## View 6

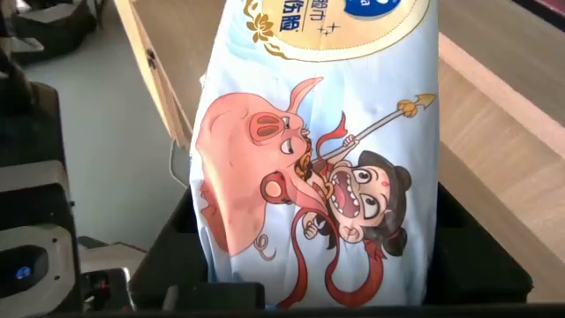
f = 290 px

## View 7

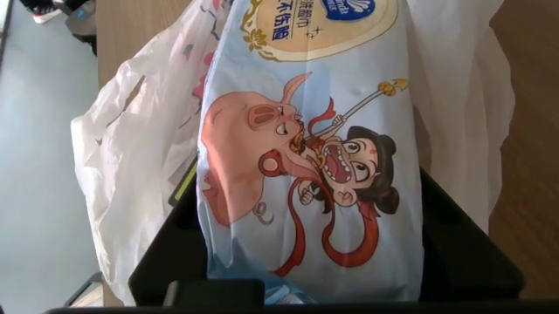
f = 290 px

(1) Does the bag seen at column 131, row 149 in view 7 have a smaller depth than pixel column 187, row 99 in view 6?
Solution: yep
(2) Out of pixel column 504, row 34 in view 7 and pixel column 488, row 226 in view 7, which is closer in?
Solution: pixel column 488, row 226 in view 7
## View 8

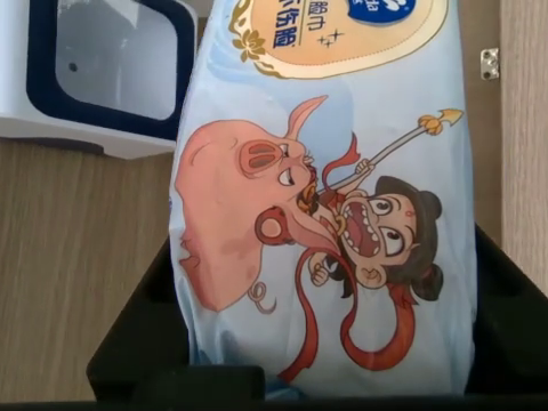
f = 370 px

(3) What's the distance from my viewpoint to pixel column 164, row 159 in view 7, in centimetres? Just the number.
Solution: 20.4
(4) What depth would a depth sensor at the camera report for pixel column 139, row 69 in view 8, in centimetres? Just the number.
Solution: 21.8
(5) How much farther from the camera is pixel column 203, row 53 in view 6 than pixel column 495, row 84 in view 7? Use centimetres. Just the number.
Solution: 53.3
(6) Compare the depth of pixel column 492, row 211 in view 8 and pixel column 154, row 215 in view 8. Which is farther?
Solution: pixel column 154, row 215 in view 8
